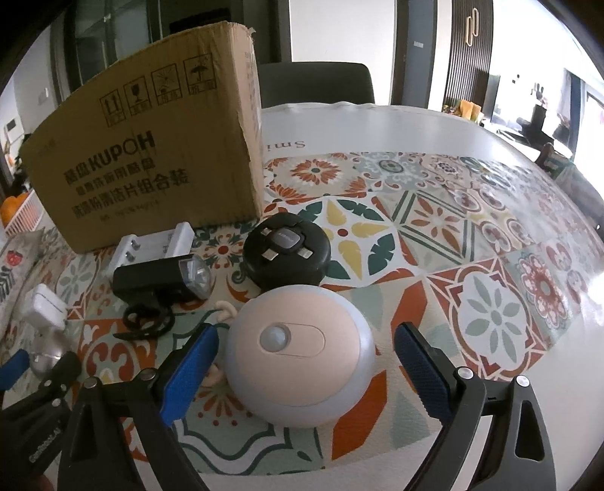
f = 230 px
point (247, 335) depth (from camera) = 3.7 inches
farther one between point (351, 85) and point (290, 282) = point (351, 85)
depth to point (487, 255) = 6.1 inches
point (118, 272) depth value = 4.7 inches
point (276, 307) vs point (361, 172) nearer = point (276, 307)
